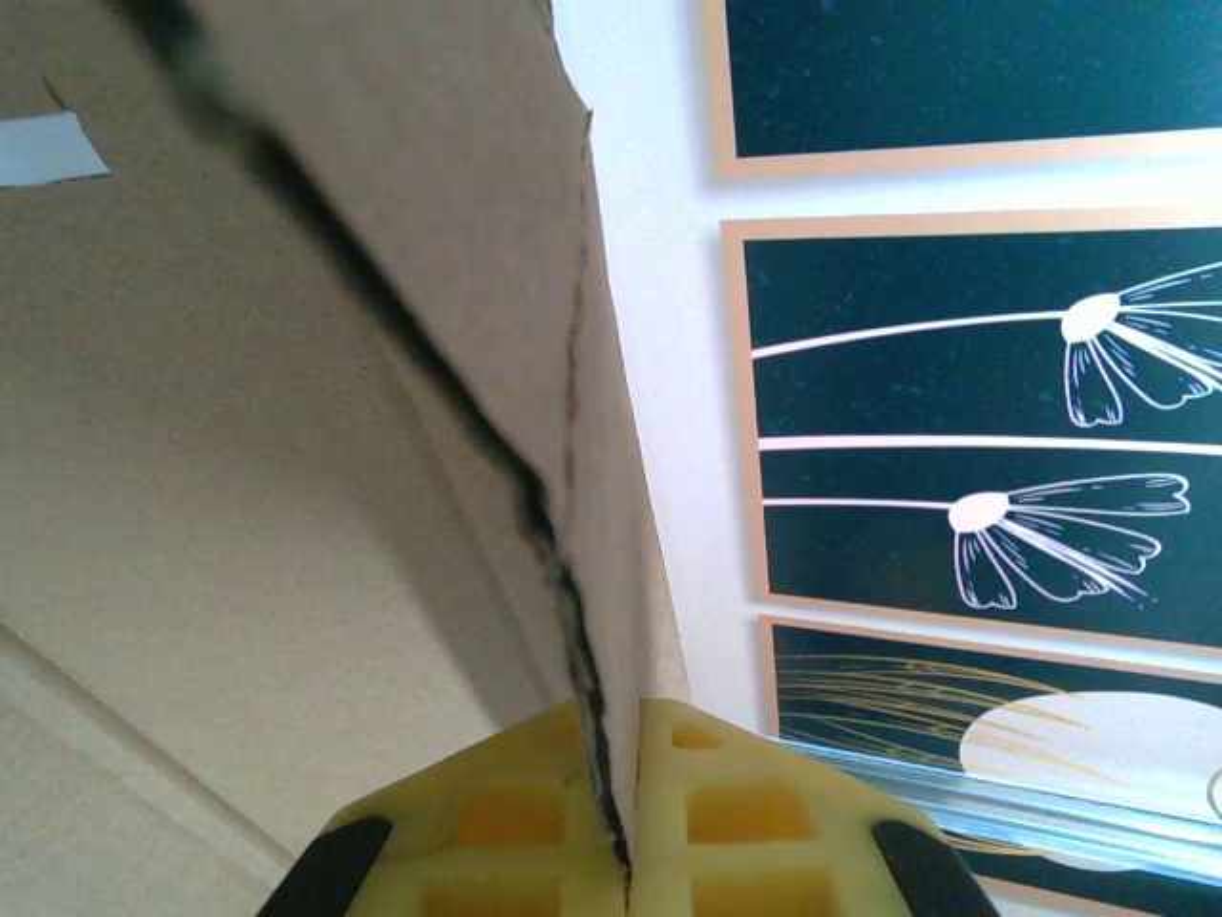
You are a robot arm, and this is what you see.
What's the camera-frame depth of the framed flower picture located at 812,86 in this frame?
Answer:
Approximately 12.8 inches.
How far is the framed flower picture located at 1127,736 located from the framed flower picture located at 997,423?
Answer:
Roughly 14.0 inches in a straight line.
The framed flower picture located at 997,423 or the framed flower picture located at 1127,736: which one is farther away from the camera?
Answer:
The framed flower picture located at 1127,736.
